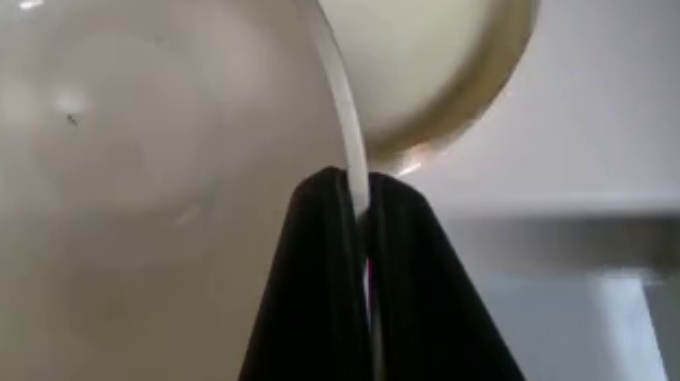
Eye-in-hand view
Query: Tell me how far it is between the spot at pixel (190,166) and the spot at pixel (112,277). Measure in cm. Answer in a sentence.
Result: The vector from the spot at pixel (190,166) to the spot at pixel (112,277) has a length of 3.9 cm.
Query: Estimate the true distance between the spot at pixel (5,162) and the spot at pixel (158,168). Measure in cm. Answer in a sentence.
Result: distance from the spot at pixel (5,162) to the spot at pixel (158,168) is roughly 4.3 cm
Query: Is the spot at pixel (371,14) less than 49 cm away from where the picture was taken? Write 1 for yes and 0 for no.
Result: 1
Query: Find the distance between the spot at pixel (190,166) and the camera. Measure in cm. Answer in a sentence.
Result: The spot at pixel (190,166) is at a depth of 18.9 cm.
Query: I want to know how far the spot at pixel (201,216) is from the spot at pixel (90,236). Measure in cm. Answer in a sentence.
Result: The 3D distance between the spot at pixel (201,216) and the spot at pixel (90,236) comes to 3.3 cm.
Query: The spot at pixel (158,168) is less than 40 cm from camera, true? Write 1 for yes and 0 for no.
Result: 1
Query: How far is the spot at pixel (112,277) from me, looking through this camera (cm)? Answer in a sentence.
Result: From the viewpoint of this photo, the spot at pixel (112,277) is 19.4 cm away.
